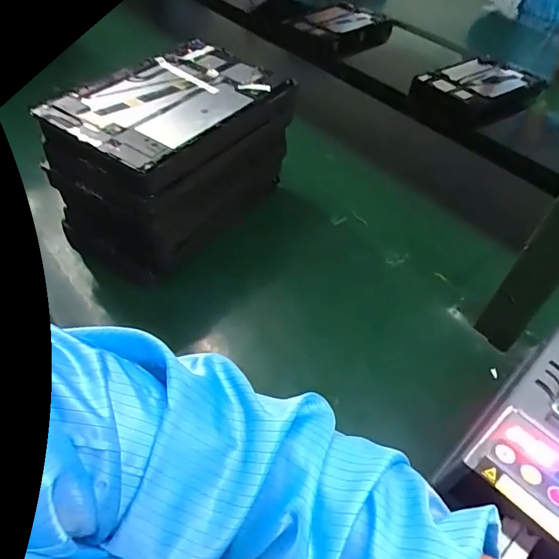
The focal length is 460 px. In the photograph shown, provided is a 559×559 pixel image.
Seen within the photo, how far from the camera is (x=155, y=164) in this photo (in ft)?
1.328

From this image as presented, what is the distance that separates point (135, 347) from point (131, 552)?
0.107m

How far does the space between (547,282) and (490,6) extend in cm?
131.6

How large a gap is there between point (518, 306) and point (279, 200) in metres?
0.296

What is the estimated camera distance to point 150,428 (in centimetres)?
23.3

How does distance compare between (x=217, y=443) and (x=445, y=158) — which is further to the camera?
(x=445, y=158)

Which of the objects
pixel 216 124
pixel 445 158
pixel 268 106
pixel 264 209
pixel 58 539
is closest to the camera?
pixel 58 539

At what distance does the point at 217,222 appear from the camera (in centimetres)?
51.8

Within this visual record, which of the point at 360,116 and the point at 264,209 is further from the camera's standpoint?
the point at 360,116

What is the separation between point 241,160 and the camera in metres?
0.497

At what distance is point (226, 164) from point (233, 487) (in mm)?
334

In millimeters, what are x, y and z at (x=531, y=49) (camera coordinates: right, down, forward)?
(664, -604, 1214)

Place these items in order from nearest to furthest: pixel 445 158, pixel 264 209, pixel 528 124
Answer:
pixel 264 209 < pixel 445 158 < pixel 528 124

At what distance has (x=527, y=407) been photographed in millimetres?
300

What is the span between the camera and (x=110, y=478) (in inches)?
8.22

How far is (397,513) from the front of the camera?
0.717 ft

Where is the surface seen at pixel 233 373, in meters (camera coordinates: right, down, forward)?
(-0.028, 0.057, 0.281)

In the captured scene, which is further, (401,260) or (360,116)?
(360,116)

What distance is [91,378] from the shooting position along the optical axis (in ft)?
0.735

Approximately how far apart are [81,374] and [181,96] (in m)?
0.355

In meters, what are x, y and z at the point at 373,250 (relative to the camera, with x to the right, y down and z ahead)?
(0.119, -0.036, 0.581)

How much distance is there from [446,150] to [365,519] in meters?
0.740

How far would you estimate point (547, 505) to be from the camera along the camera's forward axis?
0.882 ft
